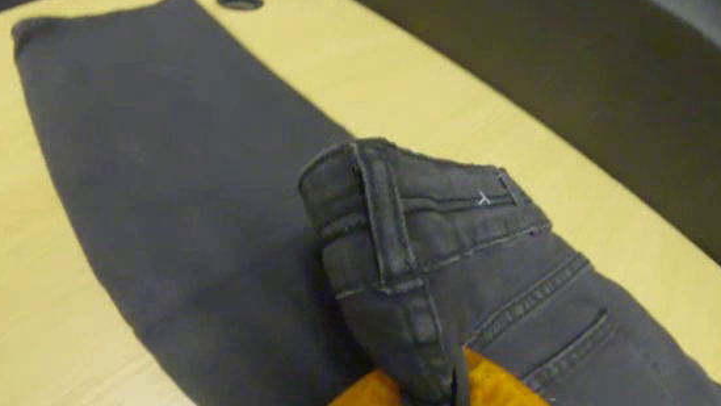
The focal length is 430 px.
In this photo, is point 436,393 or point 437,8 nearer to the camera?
point 436,393

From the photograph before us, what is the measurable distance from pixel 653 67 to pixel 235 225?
0.35m

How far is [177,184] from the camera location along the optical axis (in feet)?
0.72

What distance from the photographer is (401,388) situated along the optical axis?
0.12m

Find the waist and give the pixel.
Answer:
[377, 254]

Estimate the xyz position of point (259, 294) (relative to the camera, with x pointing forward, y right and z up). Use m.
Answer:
(0.189, -0.048, -0.048)

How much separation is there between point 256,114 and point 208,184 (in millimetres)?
75

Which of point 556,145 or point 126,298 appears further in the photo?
point 556,145

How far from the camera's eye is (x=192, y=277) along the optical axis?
7.35 inches

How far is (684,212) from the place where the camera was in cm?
34.1

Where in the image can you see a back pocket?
(575, 333)

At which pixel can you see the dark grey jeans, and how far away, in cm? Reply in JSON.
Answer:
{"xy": [180, 227], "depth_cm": 20.2}

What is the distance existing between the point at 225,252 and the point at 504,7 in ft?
1.17

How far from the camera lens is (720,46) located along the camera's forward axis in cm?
22.4

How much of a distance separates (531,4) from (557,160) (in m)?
0.18

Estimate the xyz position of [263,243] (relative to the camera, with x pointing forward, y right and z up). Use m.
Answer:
(0.208, -0.049, -0.023)

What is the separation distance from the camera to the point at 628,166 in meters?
0.36

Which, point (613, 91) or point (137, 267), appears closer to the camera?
point (137, 267)

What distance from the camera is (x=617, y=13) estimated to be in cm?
27.6

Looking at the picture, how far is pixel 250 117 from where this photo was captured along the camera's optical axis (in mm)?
270
